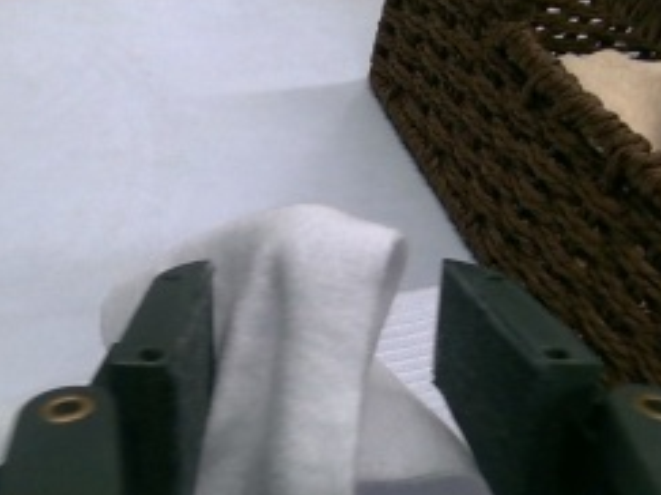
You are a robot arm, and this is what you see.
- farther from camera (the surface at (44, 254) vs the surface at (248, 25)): the surface at (248, 25)
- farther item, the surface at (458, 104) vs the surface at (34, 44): the surface at (34, 44)
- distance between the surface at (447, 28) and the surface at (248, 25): 13 cm
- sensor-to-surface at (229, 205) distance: 22 cm
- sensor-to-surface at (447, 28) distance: 23 cm
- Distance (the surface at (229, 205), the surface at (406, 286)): 7 cm
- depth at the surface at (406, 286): 21 cm
